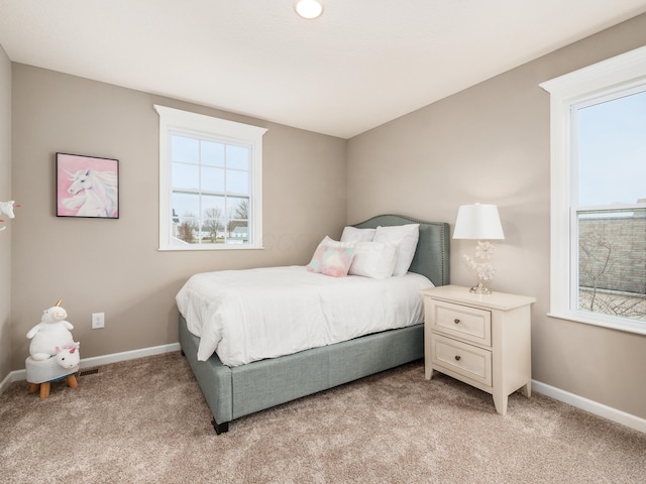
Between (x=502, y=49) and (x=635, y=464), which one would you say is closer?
(x=635, y=464)

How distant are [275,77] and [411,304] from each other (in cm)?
221

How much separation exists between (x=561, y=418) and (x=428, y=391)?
2.54 feet

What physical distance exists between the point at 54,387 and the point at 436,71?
12.4 ft

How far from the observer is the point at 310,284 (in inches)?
88.4

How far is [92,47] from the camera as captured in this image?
221cm

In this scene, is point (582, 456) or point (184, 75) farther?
point (184, 75)

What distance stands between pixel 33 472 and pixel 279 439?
44.8 inches

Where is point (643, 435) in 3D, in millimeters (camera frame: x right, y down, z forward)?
(1801, 1086, 1744)

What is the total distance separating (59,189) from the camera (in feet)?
8.26

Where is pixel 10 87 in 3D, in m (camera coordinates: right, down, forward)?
(-2.39, -1.19, 2.38)

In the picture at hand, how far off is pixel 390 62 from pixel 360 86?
42cm

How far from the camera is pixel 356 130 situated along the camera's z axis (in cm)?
390

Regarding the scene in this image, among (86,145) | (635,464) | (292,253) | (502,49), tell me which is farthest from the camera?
(292,253)

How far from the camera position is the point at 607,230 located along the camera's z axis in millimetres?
2033

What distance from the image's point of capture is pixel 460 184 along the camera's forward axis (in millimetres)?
2812

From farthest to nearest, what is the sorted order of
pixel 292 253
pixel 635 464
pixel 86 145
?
pixel 292 253
pixel 86 145
pixel 635 464

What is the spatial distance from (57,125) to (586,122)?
13.1 ft

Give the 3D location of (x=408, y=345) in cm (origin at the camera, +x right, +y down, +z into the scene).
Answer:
(70, 85, 254)

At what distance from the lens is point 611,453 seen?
1.59 meters

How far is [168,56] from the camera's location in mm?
2307

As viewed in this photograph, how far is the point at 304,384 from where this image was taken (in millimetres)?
1997

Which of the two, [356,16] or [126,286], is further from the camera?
[126,286]
